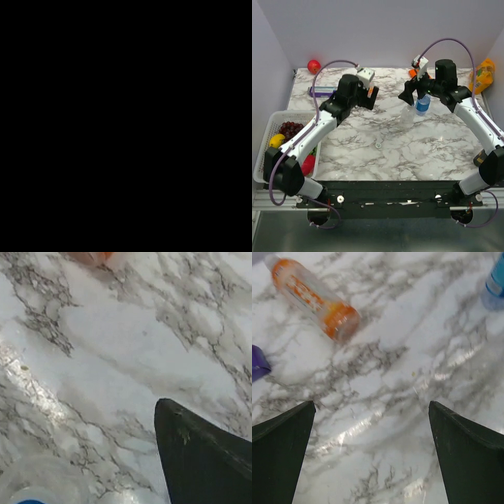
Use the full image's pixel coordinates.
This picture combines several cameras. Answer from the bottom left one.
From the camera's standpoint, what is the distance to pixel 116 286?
1.443 ft

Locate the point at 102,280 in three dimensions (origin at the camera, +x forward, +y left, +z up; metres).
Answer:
(0.440, 0.026, 0.106)

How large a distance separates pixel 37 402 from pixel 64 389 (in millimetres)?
30

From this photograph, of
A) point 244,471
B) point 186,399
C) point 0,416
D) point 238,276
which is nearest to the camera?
point 244,471

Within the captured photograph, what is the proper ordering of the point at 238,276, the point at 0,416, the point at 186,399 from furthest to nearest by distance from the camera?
the point at 238,276 > the point at 186,399 > the point at 0,416

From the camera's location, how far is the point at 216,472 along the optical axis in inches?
3.87

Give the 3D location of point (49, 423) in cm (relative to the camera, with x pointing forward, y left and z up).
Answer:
(39.8, 7.7, -4.5)

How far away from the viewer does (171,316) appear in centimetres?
43.9

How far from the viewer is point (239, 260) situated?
0.46 meters

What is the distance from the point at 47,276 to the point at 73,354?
3.72 inches

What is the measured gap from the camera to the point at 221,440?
107mm

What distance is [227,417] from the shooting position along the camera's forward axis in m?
0.42

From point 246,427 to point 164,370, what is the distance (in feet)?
0.31

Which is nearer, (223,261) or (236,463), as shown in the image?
(236,463)

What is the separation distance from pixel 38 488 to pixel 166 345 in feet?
0.90

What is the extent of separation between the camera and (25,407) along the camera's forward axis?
0.40 metres

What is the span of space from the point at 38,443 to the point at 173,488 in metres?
0.28

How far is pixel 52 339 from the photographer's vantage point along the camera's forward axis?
41.8 centimetres

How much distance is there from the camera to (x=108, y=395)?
0.41 m

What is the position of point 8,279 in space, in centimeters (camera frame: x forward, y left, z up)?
(42.8, 12.8, 10.9)

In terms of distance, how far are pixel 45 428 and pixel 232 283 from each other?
252 mm

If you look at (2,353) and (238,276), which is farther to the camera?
(238,276)

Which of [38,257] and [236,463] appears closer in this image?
[236,463]
